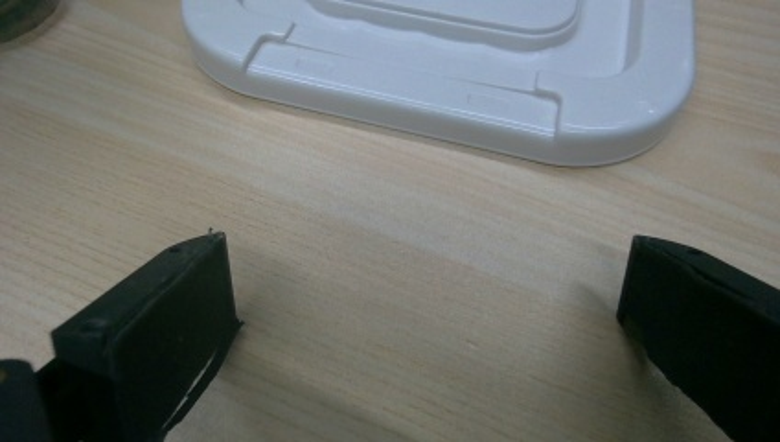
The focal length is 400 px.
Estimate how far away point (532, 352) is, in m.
0.093
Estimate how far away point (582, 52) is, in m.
0.130
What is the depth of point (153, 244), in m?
0.106
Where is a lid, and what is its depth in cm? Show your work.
Pixel: (587, 111)
Endpoints: (219, 82), (692, 82)
Apparent span = 692 - 219 = 473 px
Actual span ≈ 14.3 cm
Distance = focal length × actual span / apparent span = 400 × 14.3 / 473 = 12.1 cm
